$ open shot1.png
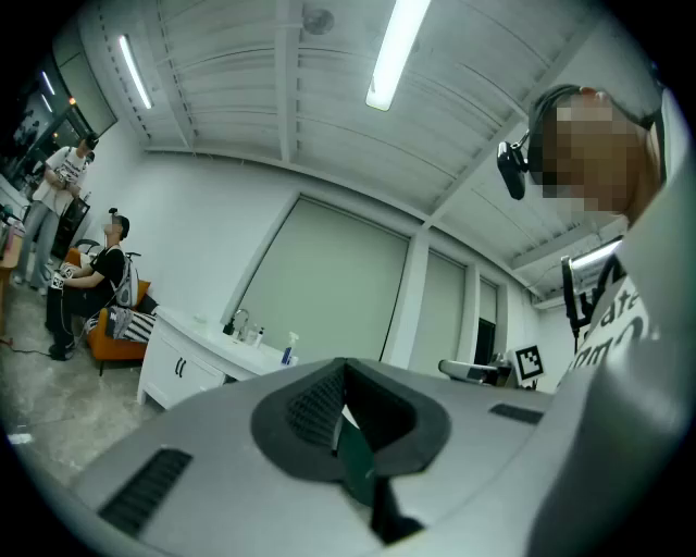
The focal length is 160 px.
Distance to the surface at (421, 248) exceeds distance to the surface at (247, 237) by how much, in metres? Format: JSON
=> {"answer_m": 0.41}
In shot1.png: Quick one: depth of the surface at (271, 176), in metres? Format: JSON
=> {"answer_m": 1.82}
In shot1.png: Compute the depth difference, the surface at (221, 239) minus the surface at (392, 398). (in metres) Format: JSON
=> {"answer_m": 1.39}
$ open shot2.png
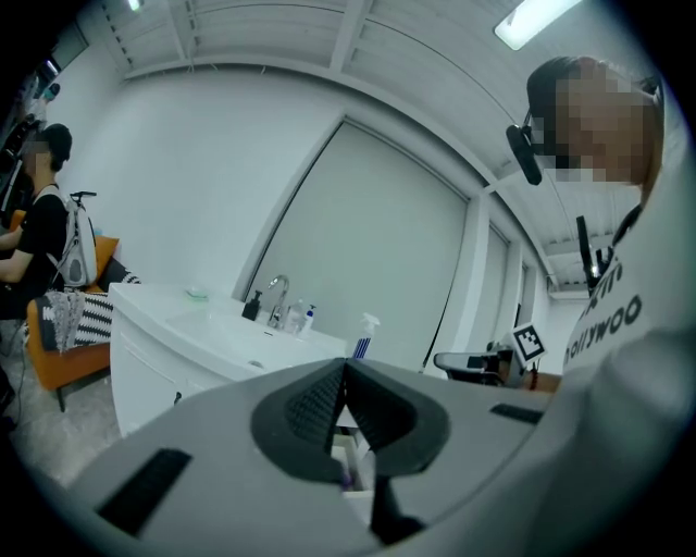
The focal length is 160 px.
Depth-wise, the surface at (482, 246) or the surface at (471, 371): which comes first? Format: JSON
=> {"answer": "surface at (471, 371)"}
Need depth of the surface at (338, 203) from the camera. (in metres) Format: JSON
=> {"answer_m": 1.12}
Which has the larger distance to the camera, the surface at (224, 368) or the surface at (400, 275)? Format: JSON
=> {"answer": "surface at (400, 275)"}
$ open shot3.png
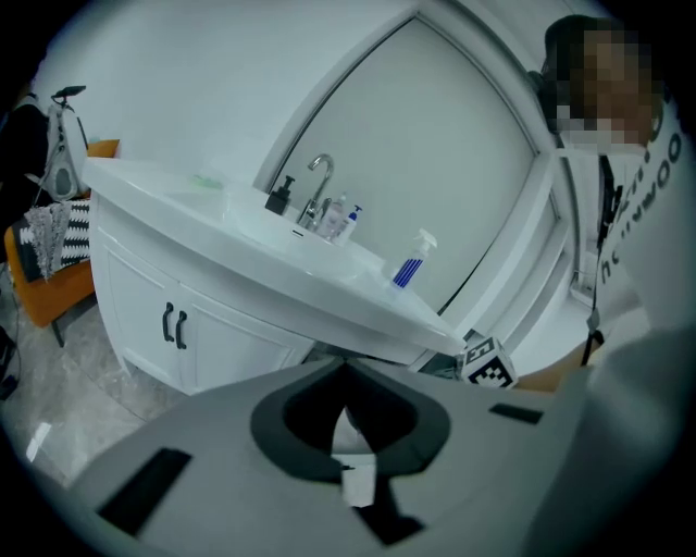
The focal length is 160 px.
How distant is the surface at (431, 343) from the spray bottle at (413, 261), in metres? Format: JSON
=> {"answer_m": 0.34}
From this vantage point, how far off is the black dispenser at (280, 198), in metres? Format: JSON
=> {"answer_m": 0.52}
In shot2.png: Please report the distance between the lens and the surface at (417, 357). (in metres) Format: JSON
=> {"answer_m": 1.30}
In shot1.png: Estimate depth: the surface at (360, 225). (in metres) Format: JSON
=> {"answer_m": 2.04}
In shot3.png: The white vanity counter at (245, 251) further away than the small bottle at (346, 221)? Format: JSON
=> {"answer": false}
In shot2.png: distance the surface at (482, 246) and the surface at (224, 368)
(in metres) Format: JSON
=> {"answer_m": 1.99}
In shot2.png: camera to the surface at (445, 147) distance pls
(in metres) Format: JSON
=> {"answer_m": 1.23}
